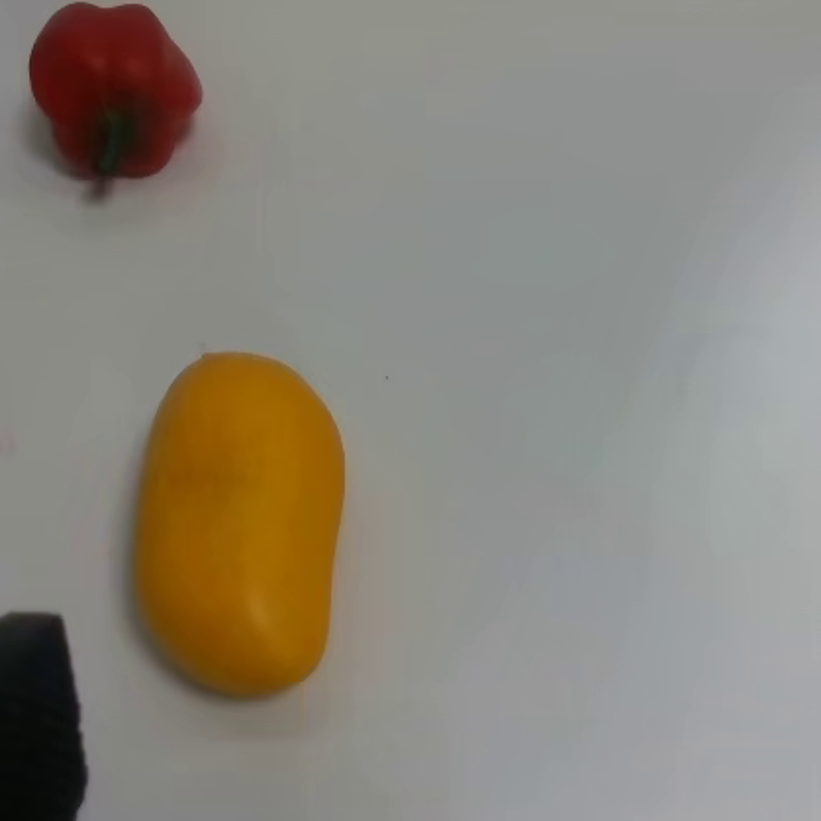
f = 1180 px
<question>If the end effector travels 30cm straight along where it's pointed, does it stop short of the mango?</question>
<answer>No</answer>
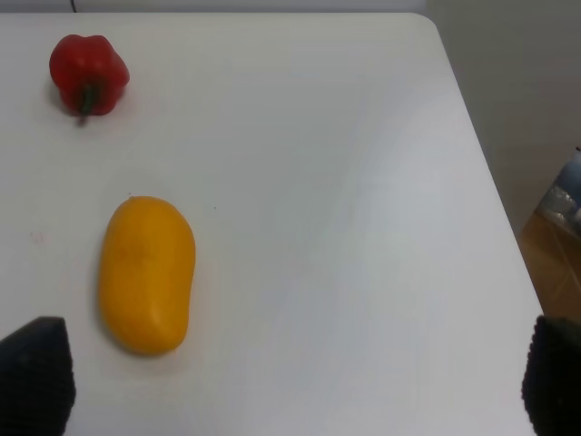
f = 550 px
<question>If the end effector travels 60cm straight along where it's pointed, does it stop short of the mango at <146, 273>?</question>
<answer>No</answer>
